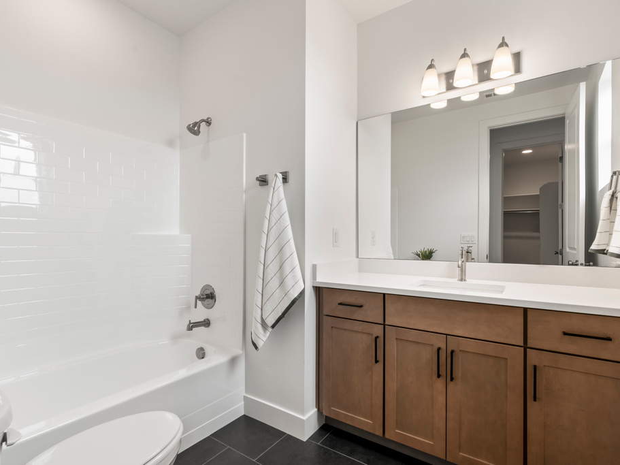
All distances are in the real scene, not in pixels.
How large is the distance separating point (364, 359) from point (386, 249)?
0.81 m

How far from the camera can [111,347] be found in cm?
219

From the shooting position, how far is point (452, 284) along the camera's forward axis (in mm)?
1848

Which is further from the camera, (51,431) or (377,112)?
(377,112)

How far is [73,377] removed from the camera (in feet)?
6.32

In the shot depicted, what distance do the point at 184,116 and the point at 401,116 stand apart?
166 cm

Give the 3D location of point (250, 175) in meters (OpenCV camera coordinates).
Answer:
(-0.39, -0.37, 2.16)

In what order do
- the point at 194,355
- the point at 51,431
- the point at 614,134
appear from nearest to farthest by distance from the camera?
the point at 51,431
the point at 614,134
the point at 194,355

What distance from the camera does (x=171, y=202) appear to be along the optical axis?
2.58 metres

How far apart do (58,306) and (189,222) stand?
952 mm

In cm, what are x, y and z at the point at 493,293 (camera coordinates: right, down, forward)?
(81, 27, 145)

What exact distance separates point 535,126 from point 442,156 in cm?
51

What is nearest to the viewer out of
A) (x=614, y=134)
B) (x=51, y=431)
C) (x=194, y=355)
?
(x=51, y=431)

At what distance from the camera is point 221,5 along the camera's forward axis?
2.29 m

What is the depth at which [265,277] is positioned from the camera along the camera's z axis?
1.90 meters

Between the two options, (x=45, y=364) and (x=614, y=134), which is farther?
(x=45, y=364)

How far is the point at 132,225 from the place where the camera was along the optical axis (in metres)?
2.34

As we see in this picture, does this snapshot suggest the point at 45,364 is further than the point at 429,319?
Yes

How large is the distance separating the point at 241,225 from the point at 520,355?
166cm

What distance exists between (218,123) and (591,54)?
220 cm

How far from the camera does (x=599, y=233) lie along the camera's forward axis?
1515 mm

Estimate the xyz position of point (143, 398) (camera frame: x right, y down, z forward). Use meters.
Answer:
(-0.81, 0.81, 1.62)

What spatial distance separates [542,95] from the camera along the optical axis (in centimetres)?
179
